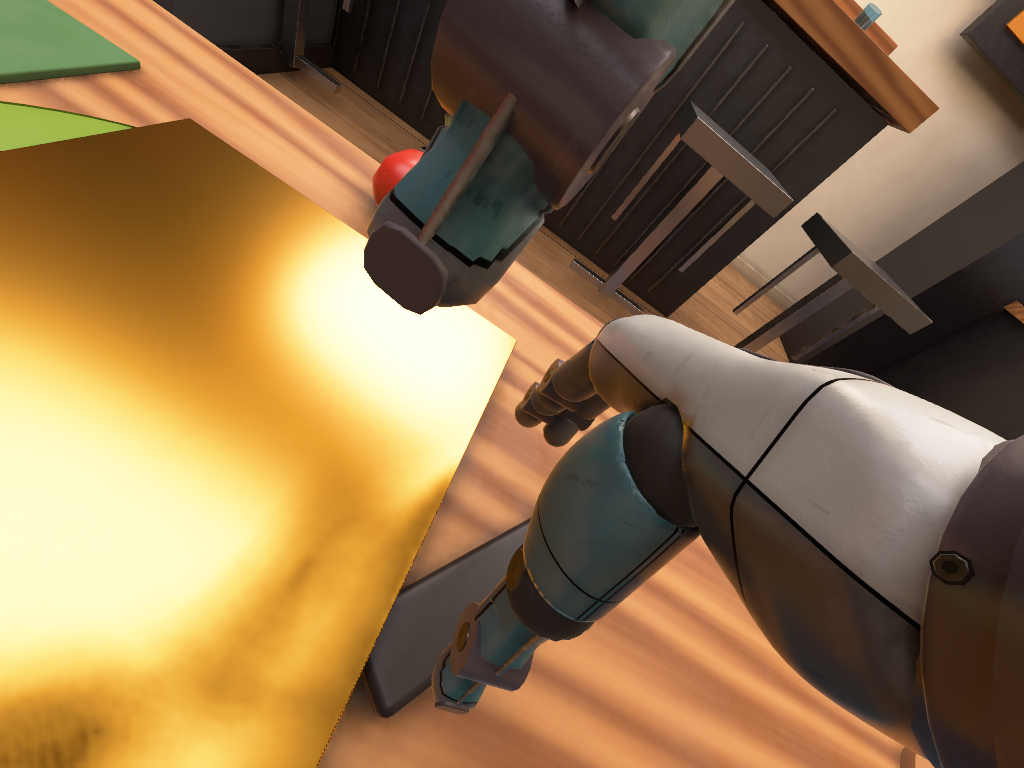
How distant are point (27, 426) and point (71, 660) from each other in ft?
0.340

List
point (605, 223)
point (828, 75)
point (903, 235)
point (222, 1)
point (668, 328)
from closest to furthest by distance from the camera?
point (668, 328)
point (222, 1)
point (828, 75)
point (605, 223)
point (903, 235)

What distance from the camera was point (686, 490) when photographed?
0.086m

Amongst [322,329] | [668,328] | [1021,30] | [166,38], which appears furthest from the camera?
[1021,30]

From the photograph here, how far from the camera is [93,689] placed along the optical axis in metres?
0.146

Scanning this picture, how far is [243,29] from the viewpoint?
47.94 inches

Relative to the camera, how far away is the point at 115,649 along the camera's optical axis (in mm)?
154

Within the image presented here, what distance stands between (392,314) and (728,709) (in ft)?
1.336

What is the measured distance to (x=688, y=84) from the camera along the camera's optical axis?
1.366 meters

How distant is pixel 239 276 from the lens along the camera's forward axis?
10.79 inches

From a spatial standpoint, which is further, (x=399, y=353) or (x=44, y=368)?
(x=399, y=353)

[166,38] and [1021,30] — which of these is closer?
[166,38]

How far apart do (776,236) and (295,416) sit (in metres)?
3.718

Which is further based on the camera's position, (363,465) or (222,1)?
(222,1)

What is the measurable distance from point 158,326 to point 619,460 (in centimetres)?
27.2

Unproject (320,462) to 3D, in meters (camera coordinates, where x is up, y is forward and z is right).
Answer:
(-0.046, 0.232, -0.113)

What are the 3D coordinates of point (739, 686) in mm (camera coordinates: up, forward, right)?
(-246, 320, 185)

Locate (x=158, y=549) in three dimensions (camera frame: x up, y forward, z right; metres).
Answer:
(-0.074, 0.176, -0.158)

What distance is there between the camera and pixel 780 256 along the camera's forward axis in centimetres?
311.3

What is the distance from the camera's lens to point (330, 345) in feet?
0.918

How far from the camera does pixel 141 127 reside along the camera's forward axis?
304 mm

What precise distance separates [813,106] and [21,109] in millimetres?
1854

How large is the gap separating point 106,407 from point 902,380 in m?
3.145
